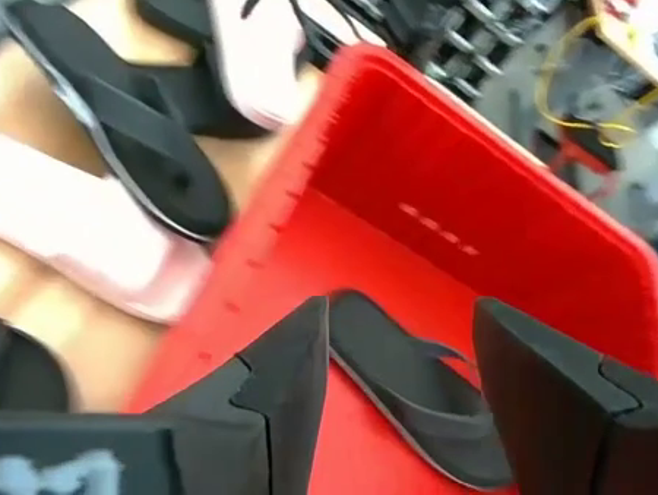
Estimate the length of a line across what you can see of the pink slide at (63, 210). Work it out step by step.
Actual span ≈ 8.6 cm
Opposite edges: (37, 257), (84, 173)
Span in pixels = sqrt((84 - 37)^2 + (257 - 173)^2) = 96 px
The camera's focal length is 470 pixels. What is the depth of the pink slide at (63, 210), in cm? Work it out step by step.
Depth = focal length * actual span / span in pixels = 470 * 8.6 / 96 = 42.1 cm
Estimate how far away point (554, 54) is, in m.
2.67
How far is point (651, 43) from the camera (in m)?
2.06
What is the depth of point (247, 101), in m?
0.51
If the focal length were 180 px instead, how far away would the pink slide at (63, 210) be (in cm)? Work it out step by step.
Depth = focal length * actual span / span in pixels = 180 * 8.6 / 96 = 16.1 cm
